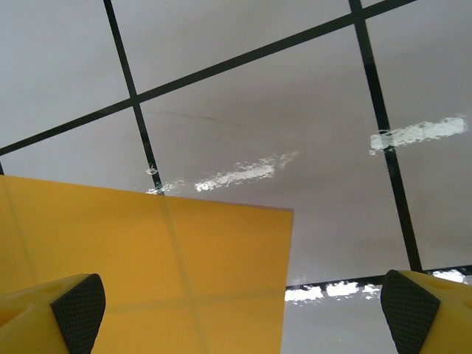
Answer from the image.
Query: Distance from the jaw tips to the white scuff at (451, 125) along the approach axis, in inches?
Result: 1.2 in in the pointing direction.
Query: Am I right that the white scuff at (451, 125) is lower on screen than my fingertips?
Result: No.
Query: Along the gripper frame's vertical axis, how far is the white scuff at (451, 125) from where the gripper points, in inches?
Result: The gripper should go 1.7 in up.
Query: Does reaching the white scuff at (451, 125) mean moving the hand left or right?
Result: Hmm, right.
